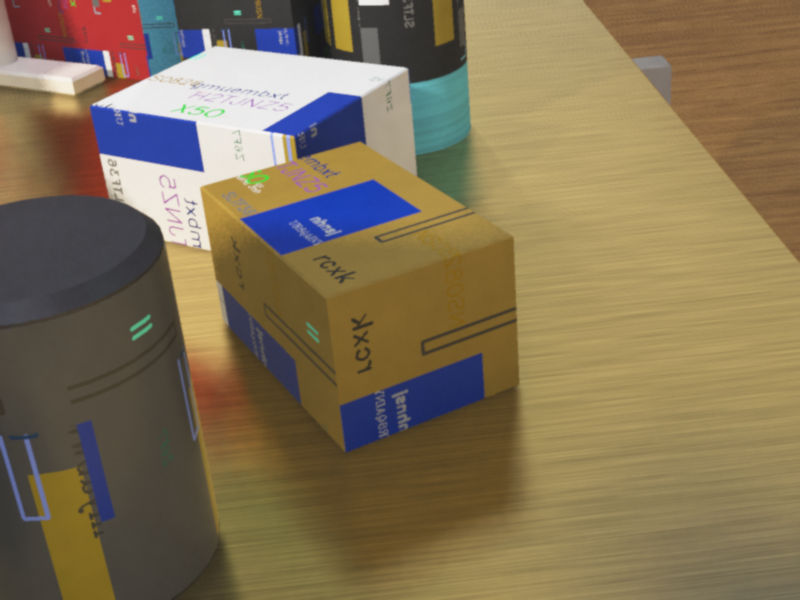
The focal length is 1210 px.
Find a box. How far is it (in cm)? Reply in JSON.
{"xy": [241, 126], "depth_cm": 52.3}
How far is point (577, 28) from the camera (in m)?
0.826
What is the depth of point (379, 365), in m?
0.410
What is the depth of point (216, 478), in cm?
41.2
